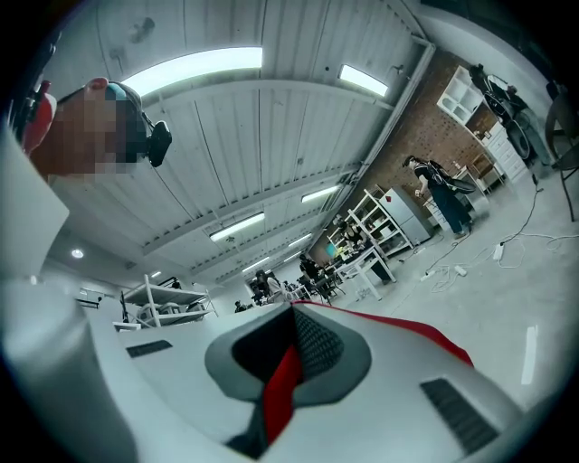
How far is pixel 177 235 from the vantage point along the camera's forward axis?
2.083 m

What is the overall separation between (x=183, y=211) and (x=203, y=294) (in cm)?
190.5

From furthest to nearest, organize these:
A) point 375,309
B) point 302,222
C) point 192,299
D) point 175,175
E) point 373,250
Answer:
point 302,222 → point 192,299 → point 373,250 → point 375,309 → point 175,175

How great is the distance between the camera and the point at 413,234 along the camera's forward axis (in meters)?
2.664

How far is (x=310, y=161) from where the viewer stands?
2761 millimetres

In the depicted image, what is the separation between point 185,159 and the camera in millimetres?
1363

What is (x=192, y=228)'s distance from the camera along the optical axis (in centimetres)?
219.3

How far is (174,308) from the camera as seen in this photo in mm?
1637

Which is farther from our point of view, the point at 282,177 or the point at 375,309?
the point at 282,177

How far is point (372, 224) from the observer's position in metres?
3.874

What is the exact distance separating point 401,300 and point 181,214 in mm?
3686

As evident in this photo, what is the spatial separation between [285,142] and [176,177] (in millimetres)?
1761

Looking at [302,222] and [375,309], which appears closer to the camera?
[375,309]

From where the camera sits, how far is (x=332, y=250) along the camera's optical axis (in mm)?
5293

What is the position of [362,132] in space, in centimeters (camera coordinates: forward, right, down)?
(265.5, 172.6, -252.5)

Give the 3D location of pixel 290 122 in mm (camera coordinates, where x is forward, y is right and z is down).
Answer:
(1746, -20, -1738)

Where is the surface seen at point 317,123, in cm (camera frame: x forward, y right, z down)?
(197.6, 45.5, -196.6)

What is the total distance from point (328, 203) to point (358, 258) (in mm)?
2900

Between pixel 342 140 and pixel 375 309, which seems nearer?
pixel 375 309

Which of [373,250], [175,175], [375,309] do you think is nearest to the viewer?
[175,175]

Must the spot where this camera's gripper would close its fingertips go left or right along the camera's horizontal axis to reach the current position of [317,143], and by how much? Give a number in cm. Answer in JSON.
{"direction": "right", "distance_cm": 52.3}

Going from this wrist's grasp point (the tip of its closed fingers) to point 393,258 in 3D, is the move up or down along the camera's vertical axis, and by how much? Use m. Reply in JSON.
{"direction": "down", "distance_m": 0.605}

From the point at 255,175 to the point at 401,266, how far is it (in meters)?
3.519

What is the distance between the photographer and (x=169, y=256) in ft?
8.297

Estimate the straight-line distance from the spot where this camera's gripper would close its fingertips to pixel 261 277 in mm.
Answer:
2480

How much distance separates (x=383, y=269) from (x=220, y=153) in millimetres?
3378

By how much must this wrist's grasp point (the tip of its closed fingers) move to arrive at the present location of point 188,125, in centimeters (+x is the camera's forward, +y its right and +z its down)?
(94.8, -116.1, -129.2)
